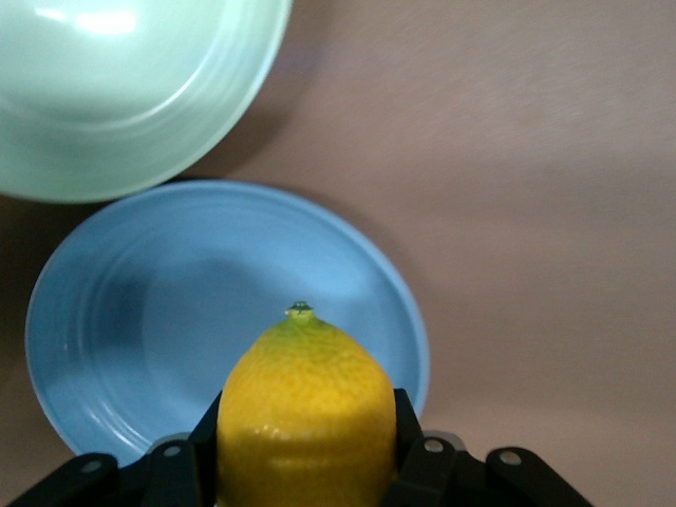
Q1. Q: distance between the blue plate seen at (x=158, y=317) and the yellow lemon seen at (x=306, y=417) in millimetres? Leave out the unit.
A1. 134

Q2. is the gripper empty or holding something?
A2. holding something

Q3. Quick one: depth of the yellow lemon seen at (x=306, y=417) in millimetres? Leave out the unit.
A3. 108

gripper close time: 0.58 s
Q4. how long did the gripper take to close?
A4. 0.58 s

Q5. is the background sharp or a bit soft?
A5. a bit soft

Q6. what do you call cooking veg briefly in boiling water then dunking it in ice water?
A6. blanching

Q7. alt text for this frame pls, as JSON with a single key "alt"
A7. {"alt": "A yellow lemon between black gripper fingers, with a blue dish and a pale green dish on a brownish surface"}

